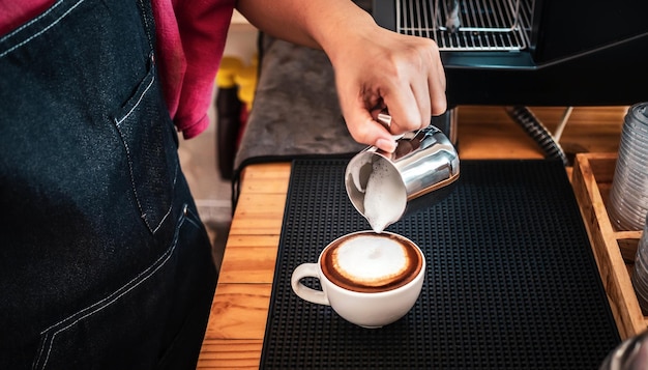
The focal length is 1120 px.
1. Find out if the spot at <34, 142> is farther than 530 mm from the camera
Yes.
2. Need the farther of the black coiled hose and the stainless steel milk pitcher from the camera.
The black coiled hose is further.
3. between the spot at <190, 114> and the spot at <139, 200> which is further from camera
That would be the spot at <190, 114>.
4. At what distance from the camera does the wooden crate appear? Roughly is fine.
It's 1082 mm away.
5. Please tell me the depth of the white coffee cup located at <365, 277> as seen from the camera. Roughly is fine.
I'd estimate 988 mm.
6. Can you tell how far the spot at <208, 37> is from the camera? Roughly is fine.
That's 1220 mm.
